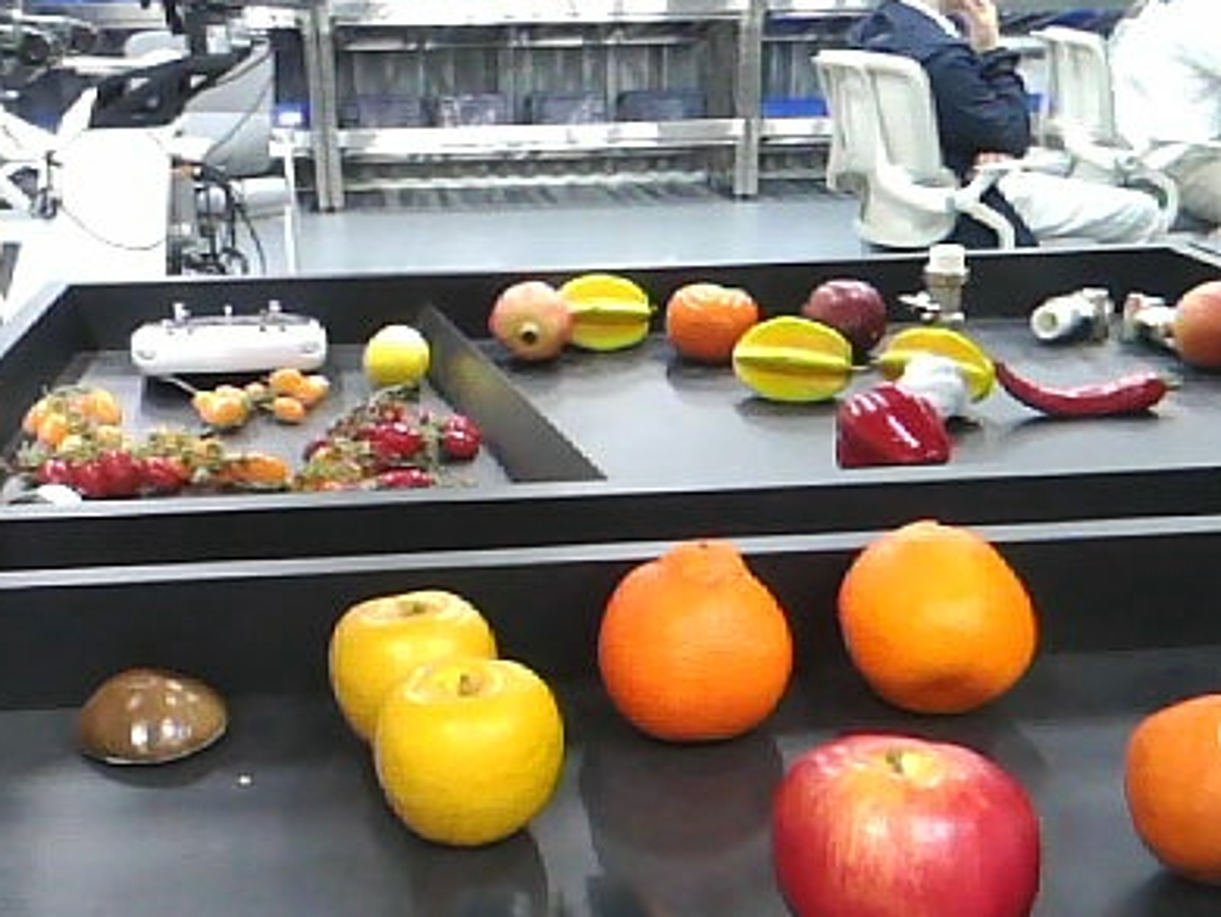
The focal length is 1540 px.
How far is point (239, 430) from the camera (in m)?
1.301
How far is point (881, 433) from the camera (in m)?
1.104
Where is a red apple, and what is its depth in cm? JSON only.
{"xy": [906, 840], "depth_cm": 54.6}
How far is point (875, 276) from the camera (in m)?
1.579
